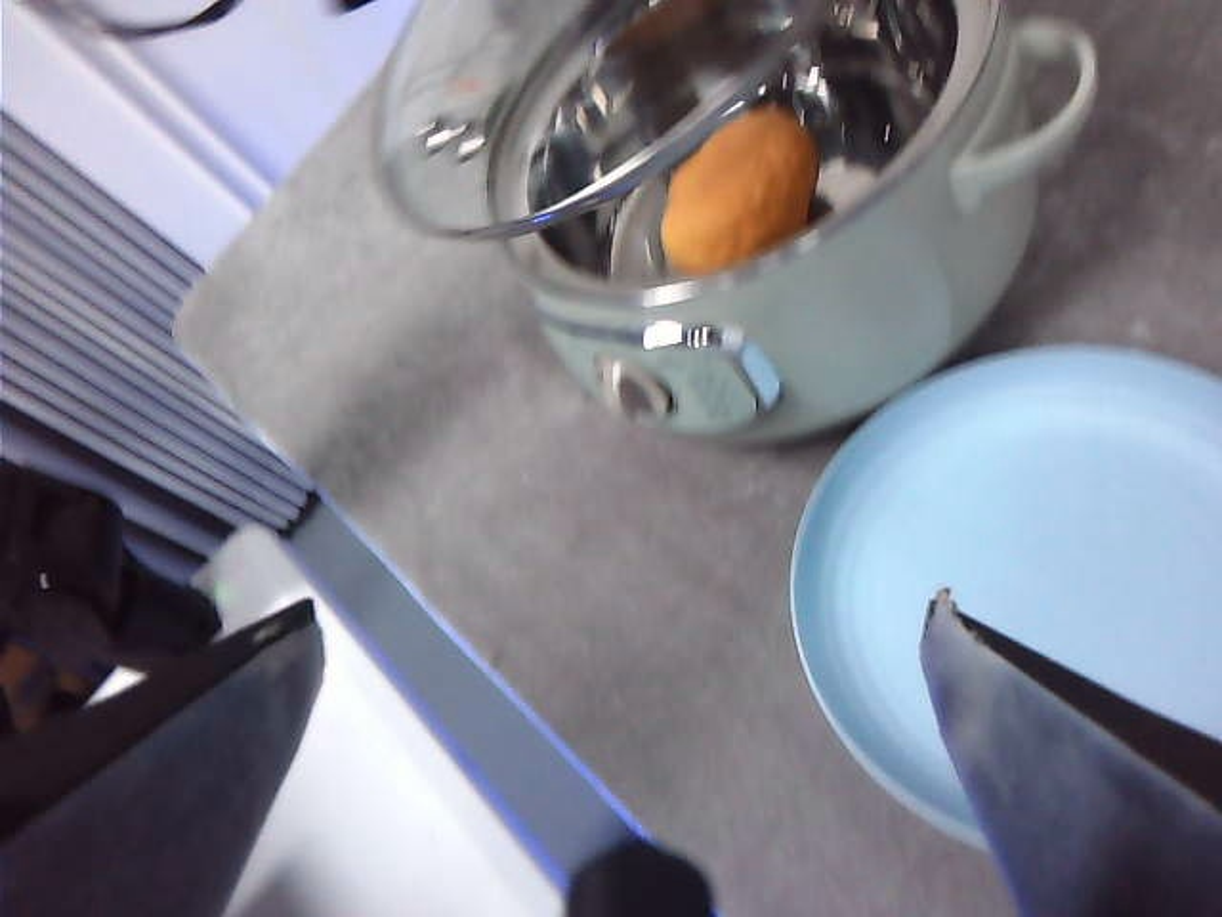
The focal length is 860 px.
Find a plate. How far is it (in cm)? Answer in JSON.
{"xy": [1033, 553], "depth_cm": 35.6}
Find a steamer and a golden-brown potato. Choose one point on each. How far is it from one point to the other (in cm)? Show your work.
Steamer: pixel (839, 285), depth: about 33.5 cm
Golden-brown potato: pixel (743, 188), depth: about 39.2 cm
Gap in the image plane: about 6.3 cm
Depth gap = 39.2 - 33.5 = 5.7 cm
Total distance = sqrt(gap in the image plane^2 + depth gap^2) = sqrt(6.3^2 + 5.7^2) = 8.5 cm
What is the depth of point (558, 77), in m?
0.46
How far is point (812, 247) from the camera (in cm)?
31.8
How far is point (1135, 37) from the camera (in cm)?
46.4
